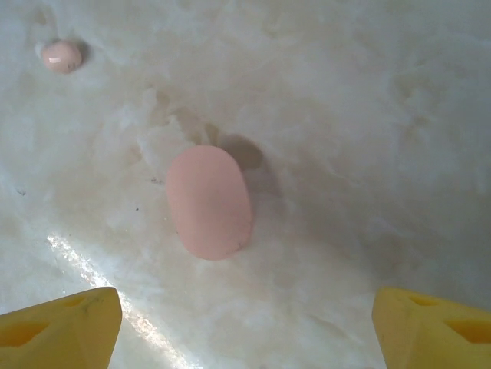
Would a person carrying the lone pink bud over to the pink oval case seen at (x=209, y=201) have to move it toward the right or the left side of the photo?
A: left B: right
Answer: B
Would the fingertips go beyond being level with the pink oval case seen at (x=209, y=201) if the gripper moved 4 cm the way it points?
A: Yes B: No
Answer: B
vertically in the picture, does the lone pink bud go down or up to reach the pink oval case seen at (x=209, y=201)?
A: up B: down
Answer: B
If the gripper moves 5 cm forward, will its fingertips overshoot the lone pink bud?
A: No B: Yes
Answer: A
